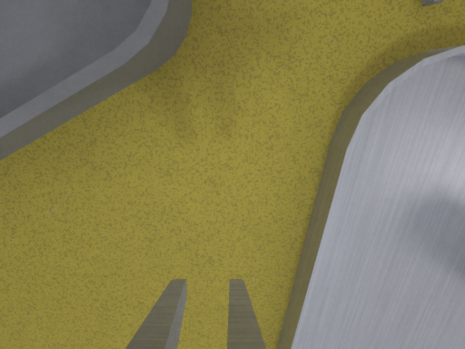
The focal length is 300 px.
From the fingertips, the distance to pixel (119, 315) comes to 0.143m.
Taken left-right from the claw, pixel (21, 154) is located 0.116m left.
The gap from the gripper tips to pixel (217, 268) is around 0.100m.
